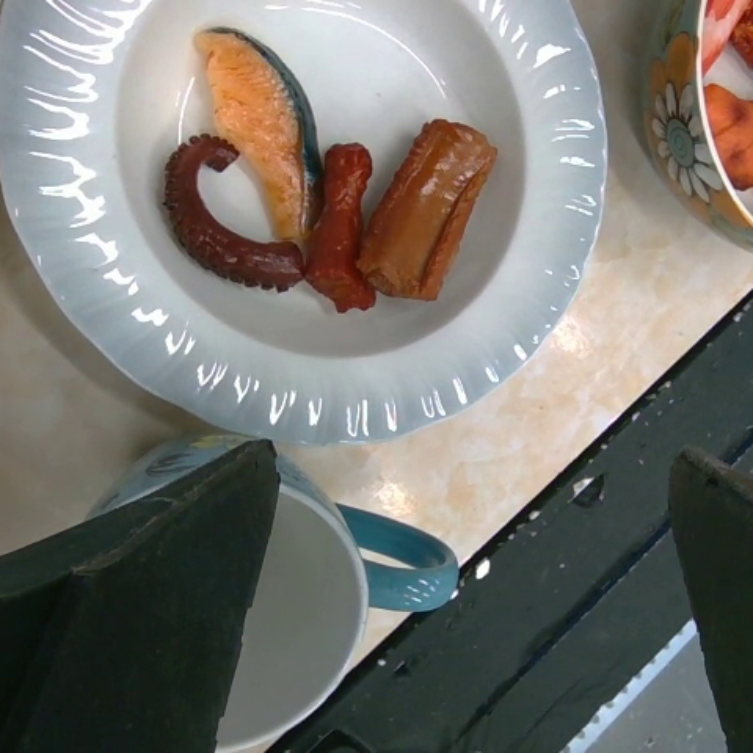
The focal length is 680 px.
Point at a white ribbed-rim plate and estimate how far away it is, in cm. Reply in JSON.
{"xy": [295, 372], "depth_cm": 24.6}
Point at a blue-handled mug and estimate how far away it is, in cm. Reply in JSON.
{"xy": [319, 587], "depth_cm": 19.8}
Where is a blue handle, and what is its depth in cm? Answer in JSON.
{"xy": [414, 589], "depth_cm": 21.7}
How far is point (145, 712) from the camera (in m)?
0.09
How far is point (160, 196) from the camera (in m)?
0.24
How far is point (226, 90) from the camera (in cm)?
23.7
